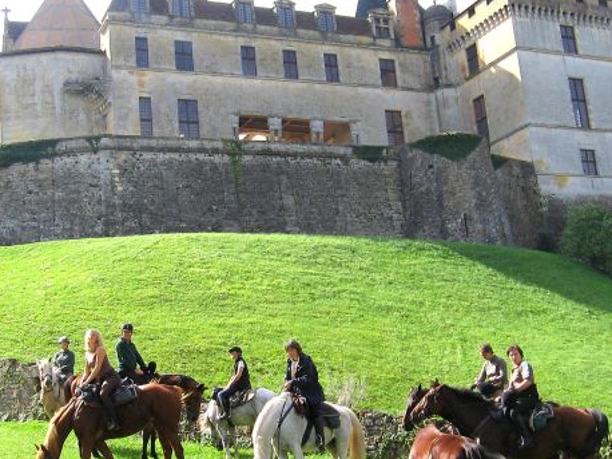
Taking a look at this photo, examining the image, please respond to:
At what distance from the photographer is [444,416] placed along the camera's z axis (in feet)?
42.3

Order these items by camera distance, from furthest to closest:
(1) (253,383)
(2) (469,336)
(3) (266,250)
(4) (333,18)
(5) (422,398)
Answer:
1. (4) (333,18)
2. (3) (266,250)
3. (2) (469,336)
4. (1) (253,383)
5. (5) (422,398)

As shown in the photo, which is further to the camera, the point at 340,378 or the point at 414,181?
the point at 414,181

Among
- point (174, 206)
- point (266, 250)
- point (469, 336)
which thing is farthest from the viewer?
point (174, 206)

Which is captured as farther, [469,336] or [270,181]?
[270,181]

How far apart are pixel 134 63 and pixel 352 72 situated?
46.5ft

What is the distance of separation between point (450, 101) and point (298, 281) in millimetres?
28916

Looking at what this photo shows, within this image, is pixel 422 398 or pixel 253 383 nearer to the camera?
pixel 422 398

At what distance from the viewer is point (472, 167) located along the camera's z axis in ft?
153

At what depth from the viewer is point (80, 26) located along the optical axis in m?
53.1

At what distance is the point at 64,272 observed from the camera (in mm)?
31913

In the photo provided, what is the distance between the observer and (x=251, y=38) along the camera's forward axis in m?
53.1

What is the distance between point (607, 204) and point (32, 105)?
3399cm

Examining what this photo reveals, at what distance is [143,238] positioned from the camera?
36.5m

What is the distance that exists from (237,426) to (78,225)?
1000 inches

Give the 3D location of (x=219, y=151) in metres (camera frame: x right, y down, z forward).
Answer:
(-4.46, -4.01, 45.41)

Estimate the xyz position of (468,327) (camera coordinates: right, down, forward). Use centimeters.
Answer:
(574, 345, 3075)

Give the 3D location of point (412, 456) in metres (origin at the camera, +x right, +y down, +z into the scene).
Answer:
(1.44, 3.08, 11.77)

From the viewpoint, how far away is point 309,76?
54248 mm

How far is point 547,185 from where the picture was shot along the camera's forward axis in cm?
5126

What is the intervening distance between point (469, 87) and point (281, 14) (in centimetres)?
1297

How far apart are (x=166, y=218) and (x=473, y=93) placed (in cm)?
2370

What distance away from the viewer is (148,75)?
49419 mm
